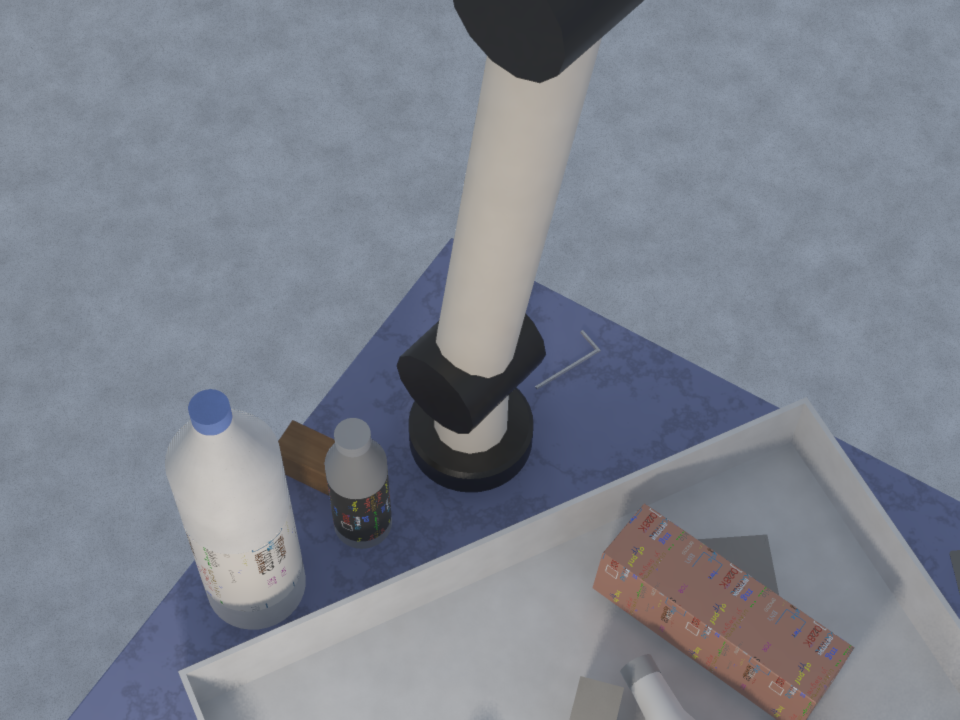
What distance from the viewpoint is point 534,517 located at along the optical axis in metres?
1.369

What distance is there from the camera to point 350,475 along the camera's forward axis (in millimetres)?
1328

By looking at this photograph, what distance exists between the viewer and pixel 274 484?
121.5cm

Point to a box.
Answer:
(720, 616)

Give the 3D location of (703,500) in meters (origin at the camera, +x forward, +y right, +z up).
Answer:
(1.460, 0.205, -0.129)

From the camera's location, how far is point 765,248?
2459 millimetres

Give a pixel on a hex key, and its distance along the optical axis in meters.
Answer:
(574, 364), 1.535 meters

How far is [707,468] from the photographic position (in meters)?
1.451

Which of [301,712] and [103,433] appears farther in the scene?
[103,433]

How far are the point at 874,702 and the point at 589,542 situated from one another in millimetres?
281

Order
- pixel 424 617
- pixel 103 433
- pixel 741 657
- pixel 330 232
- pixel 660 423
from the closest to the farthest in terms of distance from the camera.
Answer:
1. pixel 741 657
2. pixel 424 617
3. pixel 660 423
4. pixel 103 433
5. pixel 330 232

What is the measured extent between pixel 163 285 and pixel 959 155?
50.31 inches

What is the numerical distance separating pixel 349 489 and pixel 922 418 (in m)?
1.221

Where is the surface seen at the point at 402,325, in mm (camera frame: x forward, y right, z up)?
(1562, -76, 34)

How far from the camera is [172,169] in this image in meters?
2.530

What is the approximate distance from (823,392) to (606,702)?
3.681 ft

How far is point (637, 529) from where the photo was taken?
1.361m

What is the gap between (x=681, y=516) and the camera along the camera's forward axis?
1451 millimetres

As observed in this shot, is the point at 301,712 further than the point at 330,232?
No
